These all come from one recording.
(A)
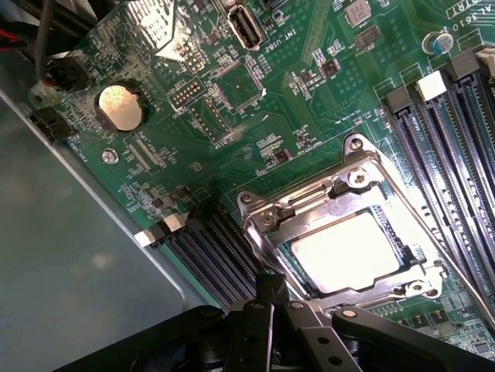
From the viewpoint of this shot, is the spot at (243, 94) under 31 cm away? yes
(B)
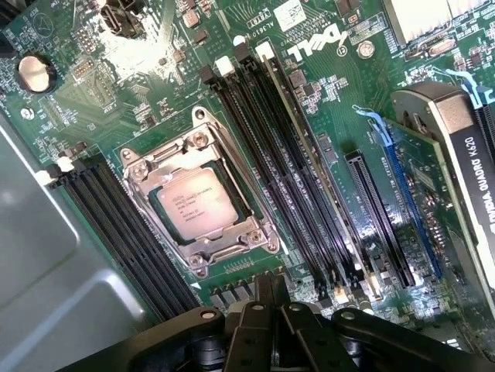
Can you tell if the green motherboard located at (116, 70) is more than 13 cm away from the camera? yes
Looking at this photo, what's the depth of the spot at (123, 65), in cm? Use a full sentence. The estimated depth of the spot at (123, 65) from the camera is 17.4 cm.
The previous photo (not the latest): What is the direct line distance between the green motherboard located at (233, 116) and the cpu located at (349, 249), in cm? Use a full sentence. The cpu located at (349, 249) lies at a distance from the green motherboard located at (233, 116) of about 8.3 cm.
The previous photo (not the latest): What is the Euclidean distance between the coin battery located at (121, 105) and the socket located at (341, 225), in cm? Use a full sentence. From the coin battery located at (121, 105) to the socket located at (341, 225) it is 11.1 cm.
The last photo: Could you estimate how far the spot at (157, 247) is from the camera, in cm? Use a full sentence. From where the picture was taken, the spot at (157, 247) is about 21.2 cm away.
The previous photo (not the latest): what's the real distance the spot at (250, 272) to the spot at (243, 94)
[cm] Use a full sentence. The actual distance between the spot at (250, 272) and the spot at (243, 94) is close to 9.7 cm.
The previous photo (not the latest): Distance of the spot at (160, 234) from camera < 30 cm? yes
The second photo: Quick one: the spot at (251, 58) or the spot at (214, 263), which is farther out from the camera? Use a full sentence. Ranking the spot at (214, 263) and the spot at (251, 58) by depth, the farther comes out as the spot at (214, 263).
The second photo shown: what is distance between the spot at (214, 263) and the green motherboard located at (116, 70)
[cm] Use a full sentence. distance from the spot at (214, 263) to the green motherboard located at (116, 70) is roughly 13.5 cm
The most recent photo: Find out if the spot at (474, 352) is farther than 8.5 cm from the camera yes
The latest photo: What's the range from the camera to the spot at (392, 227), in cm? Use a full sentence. The spot at (392, 227) lies at roughly 17.8 cm from the camera.
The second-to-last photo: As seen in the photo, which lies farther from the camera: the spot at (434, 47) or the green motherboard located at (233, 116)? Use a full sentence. Between the spot at (434, 47) and the green motherboard located at (233, 116), the one lying at greater depth is the green motherboard located at (233, 116).
